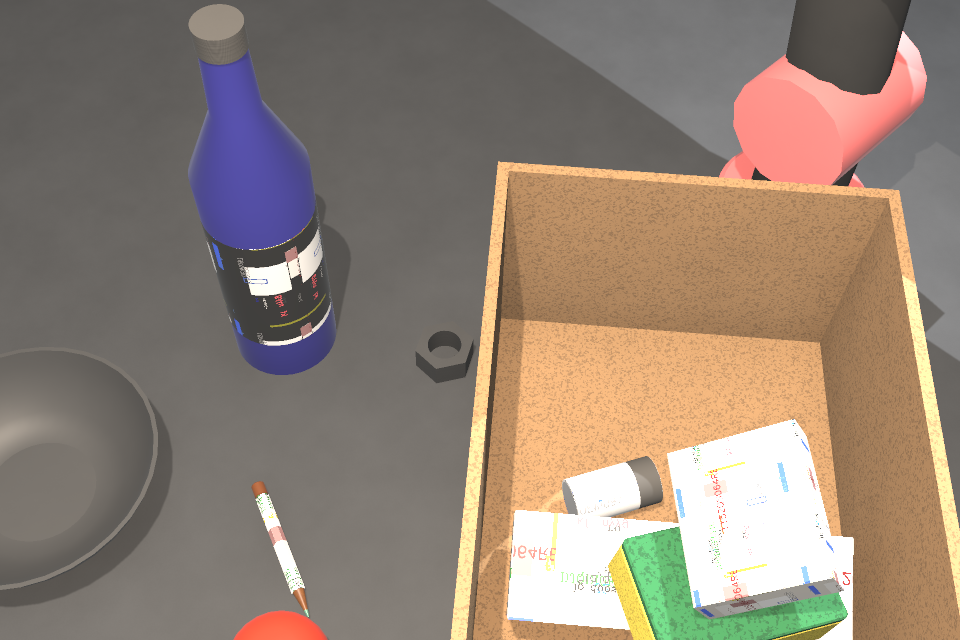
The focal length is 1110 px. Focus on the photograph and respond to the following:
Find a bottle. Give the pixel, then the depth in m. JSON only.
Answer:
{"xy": [257, 208], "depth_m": 0.679}

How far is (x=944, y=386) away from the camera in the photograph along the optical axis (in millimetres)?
835

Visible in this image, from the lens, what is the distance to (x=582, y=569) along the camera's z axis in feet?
2.19

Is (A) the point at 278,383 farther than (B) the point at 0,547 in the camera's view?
Yes

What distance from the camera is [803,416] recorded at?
2.672 feet

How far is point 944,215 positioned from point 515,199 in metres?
0.41

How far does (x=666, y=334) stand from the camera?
2.803 ft

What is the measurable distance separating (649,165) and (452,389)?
0.924ft

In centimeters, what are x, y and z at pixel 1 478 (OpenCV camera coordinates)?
(-33.3, 11.0, 77.5)

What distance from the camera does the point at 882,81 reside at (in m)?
0.76

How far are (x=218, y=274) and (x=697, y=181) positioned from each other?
0.33m

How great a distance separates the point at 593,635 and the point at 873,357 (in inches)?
10.06

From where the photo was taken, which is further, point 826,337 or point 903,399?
point 826,337

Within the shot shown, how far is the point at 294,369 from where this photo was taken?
2.716 feet

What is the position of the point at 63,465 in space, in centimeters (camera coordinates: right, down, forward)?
(-29.2, 10.2, 78.1)

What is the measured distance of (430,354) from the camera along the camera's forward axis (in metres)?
0.82

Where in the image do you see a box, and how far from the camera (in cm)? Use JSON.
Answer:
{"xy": [753, 521], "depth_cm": 59.5}

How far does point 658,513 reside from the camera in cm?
76.8

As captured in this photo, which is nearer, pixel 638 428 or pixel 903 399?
pixel 903 399
